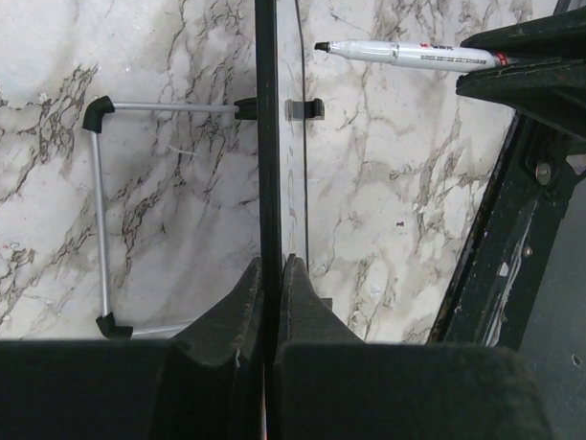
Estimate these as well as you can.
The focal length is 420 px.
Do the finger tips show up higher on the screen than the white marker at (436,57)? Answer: no
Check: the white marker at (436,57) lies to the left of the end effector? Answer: no
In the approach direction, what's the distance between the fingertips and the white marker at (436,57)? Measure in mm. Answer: 79
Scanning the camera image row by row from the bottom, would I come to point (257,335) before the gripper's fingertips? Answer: yes
